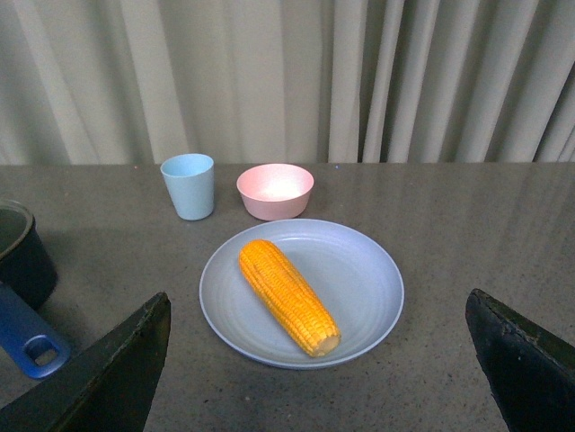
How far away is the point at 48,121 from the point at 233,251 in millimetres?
533

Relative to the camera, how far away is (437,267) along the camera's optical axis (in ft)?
1.50

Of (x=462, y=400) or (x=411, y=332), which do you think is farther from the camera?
(x=411, y=332)

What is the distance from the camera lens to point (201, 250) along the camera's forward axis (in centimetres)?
48.9

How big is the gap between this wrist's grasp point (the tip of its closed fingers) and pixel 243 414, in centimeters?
25.1

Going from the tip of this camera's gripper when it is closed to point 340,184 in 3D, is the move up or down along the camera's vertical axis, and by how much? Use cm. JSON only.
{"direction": "up", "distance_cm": 8.7}

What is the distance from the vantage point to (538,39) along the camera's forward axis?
1.959ft

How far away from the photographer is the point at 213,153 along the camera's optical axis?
735 millimetres

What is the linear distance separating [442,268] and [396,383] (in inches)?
7.29

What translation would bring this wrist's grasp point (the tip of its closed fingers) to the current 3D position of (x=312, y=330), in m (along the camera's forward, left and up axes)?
(0.234, -0.015, -0.081)

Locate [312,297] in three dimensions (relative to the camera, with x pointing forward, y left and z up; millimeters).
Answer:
(359, -25, -77)

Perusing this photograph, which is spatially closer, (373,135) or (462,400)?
(462,400)

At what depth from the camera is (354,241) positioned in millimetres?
462

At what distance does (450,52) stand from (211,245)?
0.51 m

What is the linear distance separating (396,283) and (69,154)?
0.68 m

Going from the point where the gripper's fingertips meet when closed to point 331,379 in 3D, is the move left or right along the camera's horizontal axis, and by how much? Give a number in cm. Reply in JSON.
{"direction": "right", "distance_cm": 3.2}

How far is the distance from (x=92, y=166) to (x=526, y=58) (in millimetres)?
836

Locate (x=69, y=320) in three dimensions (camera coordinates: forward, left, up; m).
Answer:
(0.389, 0.239, -0.110)

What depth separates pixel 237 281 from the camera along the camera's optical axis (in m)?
0.42

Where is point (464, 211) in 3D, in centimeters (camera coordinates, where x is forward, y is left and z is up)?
(56.4, -28.1, 1.3)

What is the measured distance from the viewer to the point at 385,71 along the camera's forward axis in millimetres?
603

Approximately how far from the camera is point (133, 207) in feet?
1.92

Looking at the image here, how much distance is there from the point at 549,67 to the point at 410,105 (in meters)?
0.23

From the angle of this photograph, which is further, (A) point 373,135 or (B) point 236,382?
(A) point 373,135

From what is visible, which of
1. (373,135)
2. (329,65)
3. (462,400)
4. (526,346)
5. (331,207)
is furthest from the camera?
(373,135)

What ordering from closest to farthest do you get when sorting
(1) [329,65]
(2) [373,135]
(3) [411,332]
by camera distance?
1. (3) [411,332]
2. (1) [329,65]
3. (2) [373,135]

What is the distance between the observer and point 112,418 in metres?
0.07
